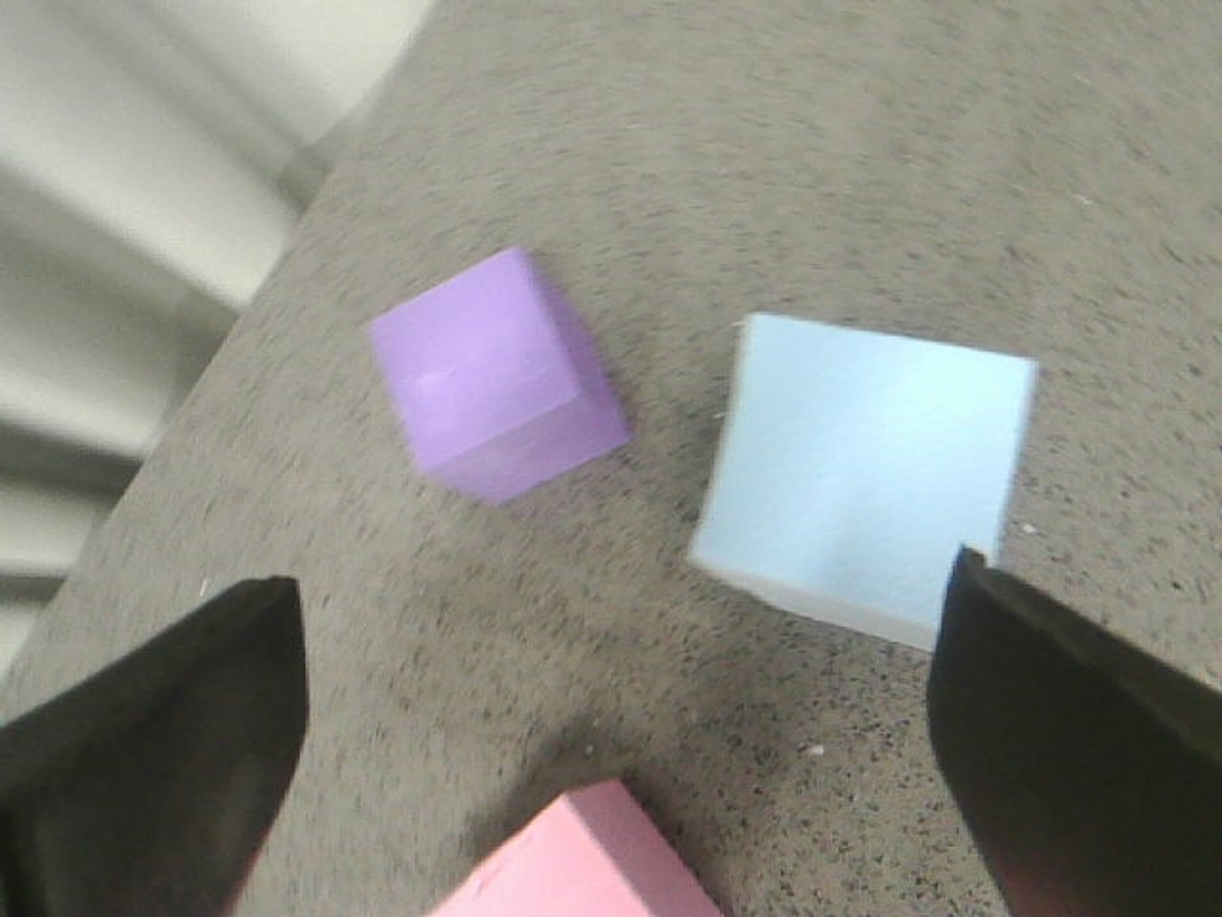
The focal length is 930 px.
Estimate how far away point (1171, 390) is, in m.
0.29
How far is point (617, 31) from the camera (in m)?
0.39
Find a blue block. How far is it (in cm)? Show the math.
Pixel: (867, 457)
Edge pixels: (720, 443), (1002, 510)
Span in pixels = sqrt((1002 - 720)^2 + (510 - 443)^2) = 290 px
Physical span: about 5.8 cm
Distance = focal length * physical span / span in pixels = 930 * 5.8 / 290 = 18.6 cm
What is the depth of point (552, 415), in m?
0.29
